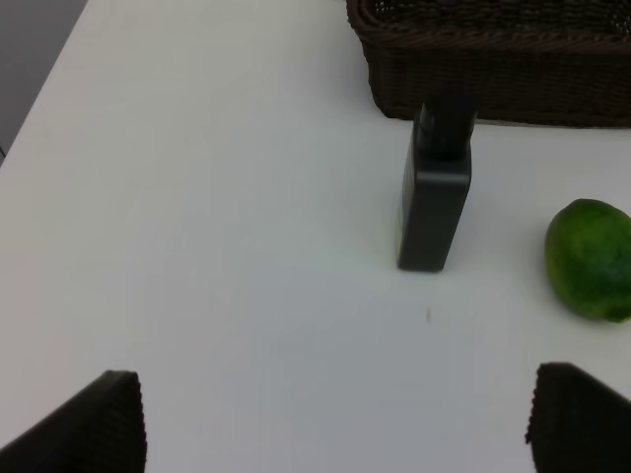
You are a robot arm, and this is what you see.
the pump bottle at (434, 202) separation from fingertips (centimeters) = 25.1
